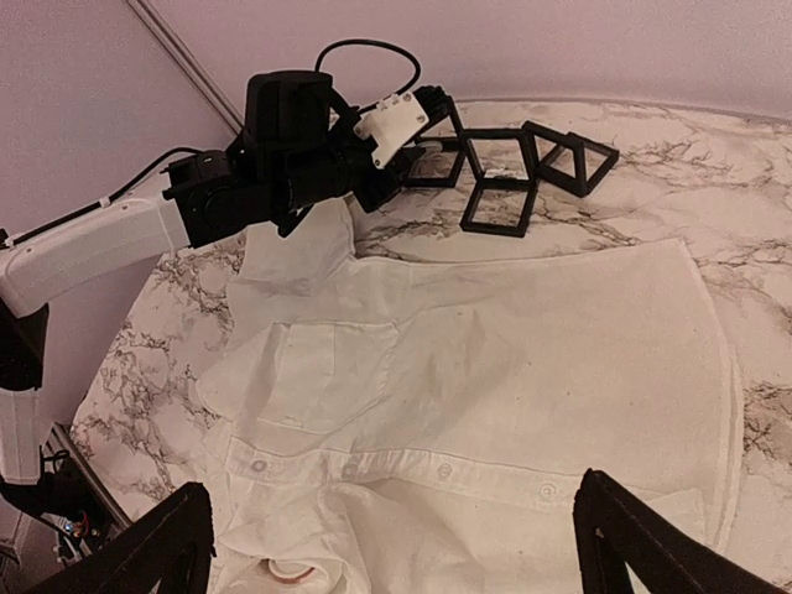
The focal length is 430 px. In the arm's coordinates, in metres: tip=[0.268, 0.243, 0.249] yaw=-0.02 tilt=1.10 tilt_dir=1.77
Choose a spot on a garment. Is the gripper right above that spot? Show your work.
Garment: at (418, 413)
Spot straight below the gripper: (514, 529)
Gap right in the image ≈ -0.059 m
Gap up in the image ≈ 0.093 m
Image right, in the arm's axes = (cos(yaw), sin(yaw)) = (cos(-0.02), sin(-0.02)) = (1.000, -0.020)
Image up, in the arm's axes = (-sin(yaw), cos(yaw)) = (0.020, 1.000)
Move = gap right · image right + gap up · image up = -0.059 · (1.000, -0.020) + 0.093 · (0.020, 1.000) = (-0.057, 0.094) m
Target = tip + move = (0.268, 0.243) + (-0.057, 0.094) = (0.211, 0.337) m
Length of the move = √((-0.057)² + 0.094²) = 0.110 m
Lined up (within 0.02 m)? 0.110 ≥ 0.02, so no
